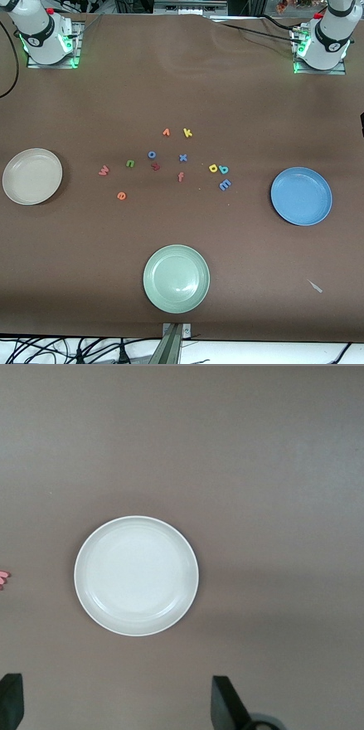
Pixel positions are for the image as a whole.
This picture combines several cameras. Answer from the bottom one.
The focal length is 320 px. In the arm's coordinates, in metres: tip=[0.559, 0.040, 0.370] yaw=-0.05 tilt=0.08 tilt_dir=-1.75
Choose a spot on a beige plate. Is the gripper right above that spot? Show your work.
Beige plate: pixel (137, 575)
Where the gripper would land: (134, 559)
Gap right in the picture ≈ 0.003 m
Gap up in the picture ≈ -0.028 m
Picture right, in the arm's axes = (cos(yaw), sin(yaw)) = (cos(-0.05), sin(-0.05)) = (0.999, -0.050)
Picture up, in the arm's axes = (-sin(yaw), cos(yaw)) = (0.050, 0.999)
Move = gap right × picture right + gap up × picture up = 0.003 × (0.999, -0.050) + (-0.028) × (0.050, 0.999) = (0.002, -0.028) m
Target = tip + move = (0.559, 0.040) + (0.002, -0.028) = (0.561, 0.012) m
Distance to move = √(0.002² + (-0.028)²) = 0.028 m
Lined up (within 0.02 m)? 0.028 ≥ 0.02, so no
